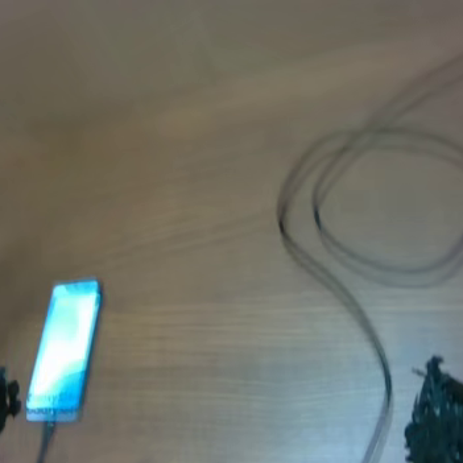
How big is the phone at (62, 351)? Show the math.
Actual span: about 17.1 cm
Edges: (50, 421), (76, 281)
Span in pixels = sqrt((76 - 50)^2 + (421 - 281)^2) = 142 px
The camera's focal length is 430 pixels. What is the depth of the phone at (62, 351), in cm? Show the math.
Depth = focal length * actual span / span in pixels = 430 * 17.1 / 142 = 51.8 cm
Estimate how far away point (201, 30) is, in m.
0.619
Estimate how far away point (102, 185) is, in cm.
65.8
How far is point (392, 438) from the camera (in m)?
0.362
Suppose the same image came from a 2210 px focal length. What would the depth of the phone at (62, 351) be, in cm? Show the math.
Depth = focal length * actual span / span in pixels = 2210 * 17.1 / 142 = 266.1 cm
